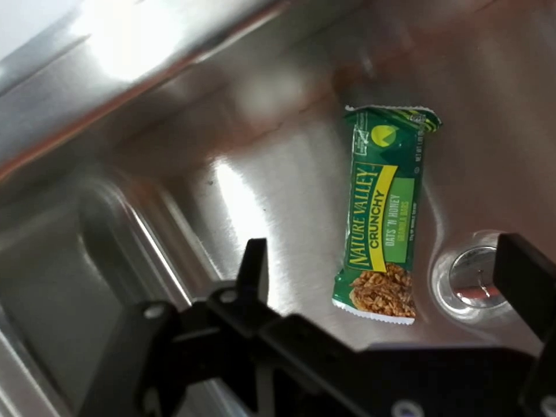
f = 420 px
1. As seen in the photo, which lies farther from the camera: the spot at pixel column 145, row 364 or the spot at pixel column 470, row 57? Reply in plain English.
The more distant is the spot at pixel column 470, row 57.
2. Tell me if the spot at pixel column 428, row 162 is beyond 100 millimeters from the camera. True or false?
true
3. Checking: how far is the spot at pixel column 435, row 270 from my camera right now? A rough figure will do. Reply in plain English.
It's roughly 270 millimeters from the lens.
